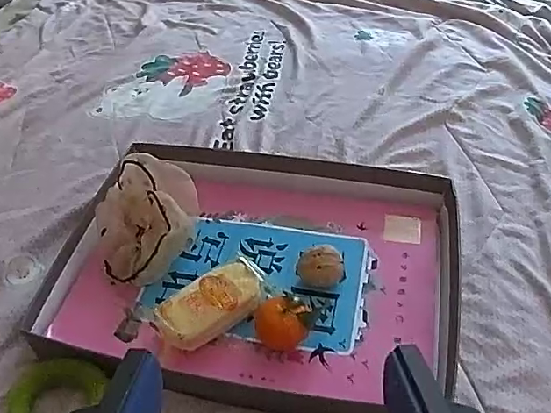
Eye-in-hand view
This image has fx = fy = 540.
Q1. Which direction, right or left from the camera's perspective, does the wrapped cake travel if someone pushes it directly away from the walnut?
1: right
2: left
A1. 2

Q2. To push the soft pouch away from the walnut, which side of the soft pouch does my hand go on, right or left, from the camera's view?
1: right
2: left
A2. 1

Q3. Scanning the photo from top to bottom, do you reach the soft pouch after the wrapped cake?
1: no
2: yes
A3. 1

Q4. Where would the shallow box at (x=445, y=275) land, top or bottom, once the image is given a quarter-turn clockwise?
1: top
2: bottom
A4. 2

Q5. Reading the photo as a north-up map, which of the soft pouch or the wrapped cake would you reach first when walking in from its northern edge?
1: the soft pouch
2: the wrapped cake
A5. 1

